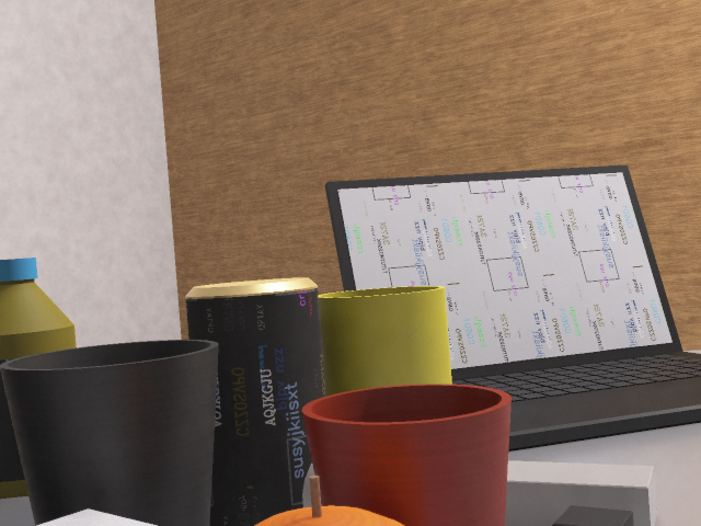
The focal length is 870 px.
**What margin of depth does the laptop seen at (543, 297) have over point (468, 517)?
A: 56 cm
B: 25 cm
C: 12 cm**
A

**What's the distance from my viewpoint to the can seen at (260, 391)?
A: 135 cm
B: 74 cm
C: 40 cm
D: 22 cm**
C

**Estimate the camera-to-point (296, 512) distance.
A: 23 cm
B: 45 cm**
A

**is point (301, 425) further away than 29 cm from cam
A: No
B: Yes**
B

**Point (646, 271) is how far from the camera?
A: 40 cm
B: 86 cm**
B

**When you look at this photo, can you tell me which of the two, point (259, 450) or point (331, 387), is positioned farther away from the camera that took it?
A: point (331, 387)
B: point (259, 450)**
A

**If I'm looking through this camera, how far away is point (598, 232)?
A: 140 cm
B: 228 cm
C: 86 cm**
C

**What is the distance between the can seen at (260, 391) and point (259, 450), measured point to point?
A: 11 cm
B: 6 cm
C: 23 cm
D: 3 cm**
D

